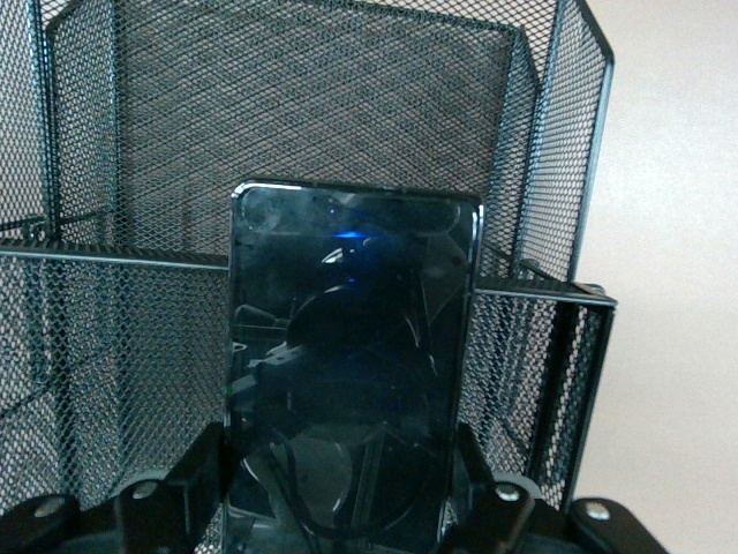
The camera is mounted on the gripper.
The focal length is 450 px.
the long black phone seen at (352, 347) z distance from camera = 5.4 in
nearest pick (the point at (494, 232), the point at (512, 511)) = the point at (512, 511)
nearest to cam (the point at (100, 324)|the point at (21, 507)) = the point at (21, 507)
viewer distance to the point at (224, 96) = 10.6 in
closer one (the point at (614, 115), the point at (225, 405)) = the point at (225, 405)
